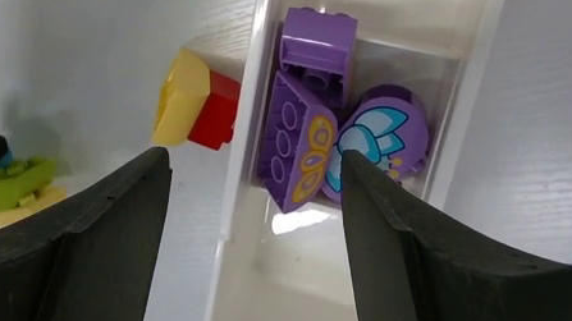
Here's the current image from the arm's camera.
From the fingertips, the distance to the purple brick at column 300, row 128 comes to 8 cm.
